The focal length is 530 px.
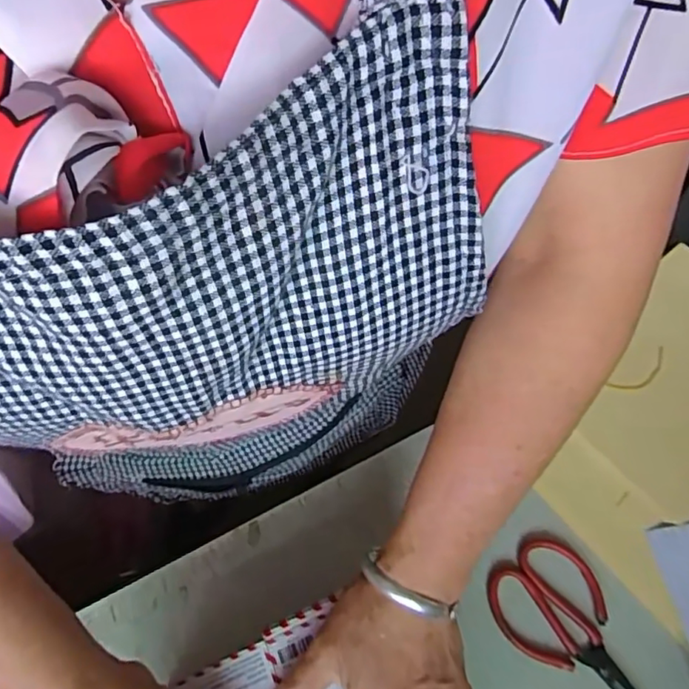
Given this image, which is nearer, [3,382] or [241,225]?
[241,225]

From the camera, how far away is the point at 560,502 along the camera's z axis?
0.475 m

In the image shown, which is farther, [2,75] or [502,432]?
[502,432]

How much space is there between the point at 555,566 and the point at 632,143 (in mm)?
362

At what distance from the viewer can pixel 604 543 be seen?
46.4 centimetres

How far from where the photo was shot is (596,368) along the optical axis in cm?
26.2

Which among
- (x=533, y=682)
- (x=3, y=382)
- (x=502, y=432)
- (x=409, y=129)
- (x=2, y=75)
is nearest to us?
(x=2, y=75)

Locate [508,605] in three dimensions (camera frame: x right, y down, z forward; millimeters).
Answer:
(117, 190, 446)

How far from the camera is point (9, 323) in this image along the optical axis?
4.74 inches

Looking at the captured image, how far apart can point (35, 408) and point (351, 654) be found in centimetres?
24.2

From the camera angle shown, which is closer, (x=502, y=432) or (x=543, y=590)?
(x=502, y=432)

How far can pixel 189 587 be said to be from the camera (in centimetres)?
43.7

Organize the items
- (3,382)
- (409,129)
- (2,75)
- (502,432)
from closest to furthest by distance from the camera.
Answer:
(2,75)
(409,129)
(3,382)
(502,432)

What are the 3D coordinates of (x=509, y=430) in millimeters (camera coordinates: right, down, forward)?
(79, 40, 285)

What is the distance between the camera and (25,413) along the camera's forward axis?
0.163 meters

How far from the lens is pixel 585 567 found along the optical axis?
45.9 centimetres

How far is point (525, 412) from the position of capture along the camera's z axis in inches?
11.01

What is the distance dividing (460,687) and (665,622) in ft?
0.629

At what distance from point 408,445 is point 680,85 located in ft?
1.189

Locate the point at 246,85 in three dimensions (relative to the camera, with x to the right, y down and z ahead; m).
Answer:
(-0.023, -0.060, 0.115)

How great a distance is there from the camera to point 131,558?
0.971 metres

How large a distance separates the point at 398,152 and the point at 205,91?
0.165 ft

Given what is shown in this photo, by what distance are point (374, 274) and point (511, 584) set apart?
0.374 meters
